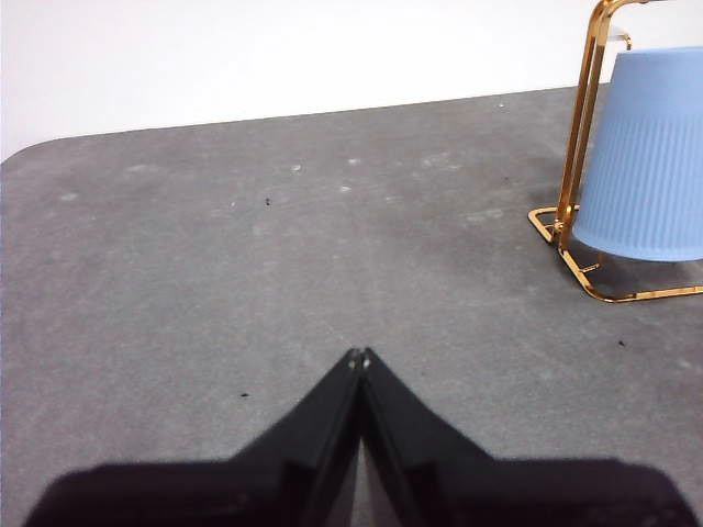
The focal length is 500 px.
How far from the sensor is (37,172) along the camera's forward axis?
0.58m

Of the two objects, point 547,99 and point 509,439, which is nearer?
point 509,439

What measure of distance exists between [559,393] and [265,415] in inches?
6.15

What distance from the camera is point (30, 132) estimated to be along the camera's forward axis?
67.7cm

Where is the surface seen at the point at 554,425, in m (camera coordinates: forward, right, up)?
(0.248, 0.096, -0.080)

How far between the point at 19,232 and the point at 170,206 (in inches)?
5.28

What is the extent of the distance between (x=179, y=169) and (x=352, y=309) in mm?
329

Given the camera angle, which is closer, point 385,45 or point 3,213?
point 3,213

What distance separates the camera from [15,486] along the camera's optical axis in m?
0.24

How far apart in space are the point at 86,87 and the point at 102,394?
0.53 metres

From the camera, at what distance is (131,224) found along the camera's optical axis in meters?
0.46

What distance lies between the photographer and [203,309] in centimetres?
34.5

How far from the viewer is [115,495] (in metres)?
0.05

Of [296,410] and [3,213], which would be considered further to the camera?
[3,213]

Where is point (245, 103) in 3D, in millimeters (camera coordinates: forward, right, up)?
(694, -159, 223)

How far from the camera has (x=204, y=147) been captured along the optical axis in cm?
61.9

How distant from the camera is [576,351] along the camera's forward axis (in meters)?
0.29
